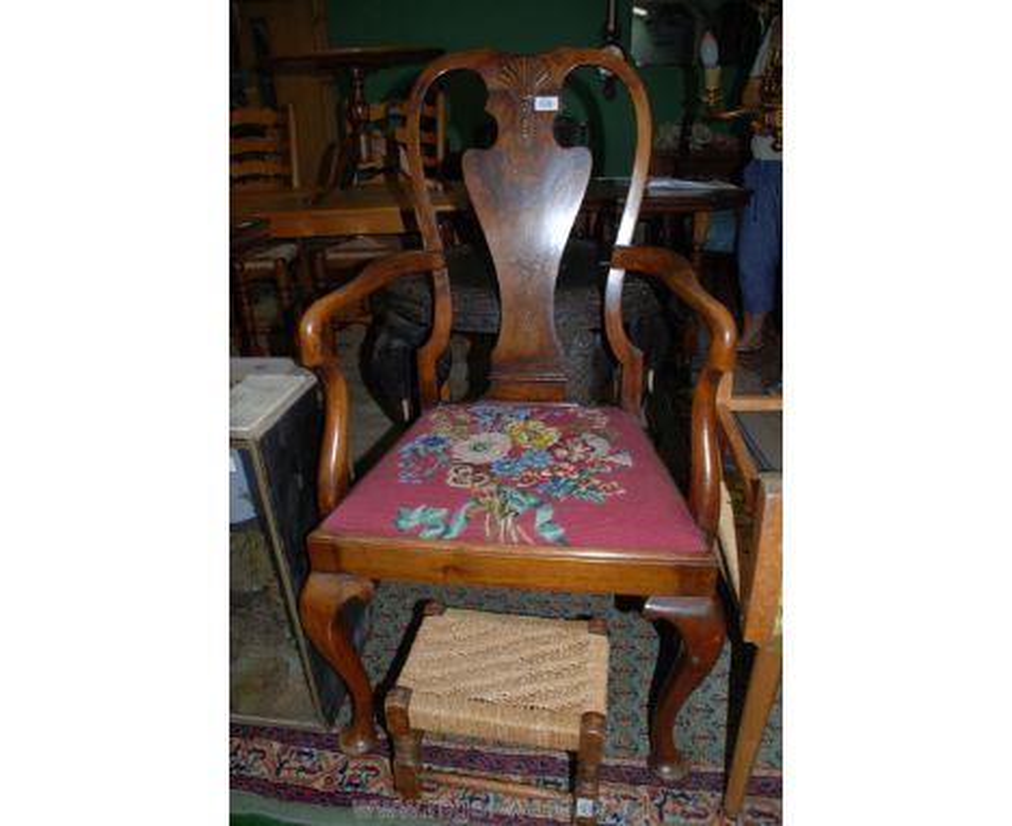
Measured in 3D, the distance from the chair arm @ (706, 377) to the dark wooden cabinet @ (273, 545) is 596 mm.
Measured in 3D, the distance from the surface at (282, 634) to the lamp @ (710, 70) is 1563 mm.
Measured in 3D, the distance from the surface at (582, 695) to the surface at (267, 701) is 517 mm.
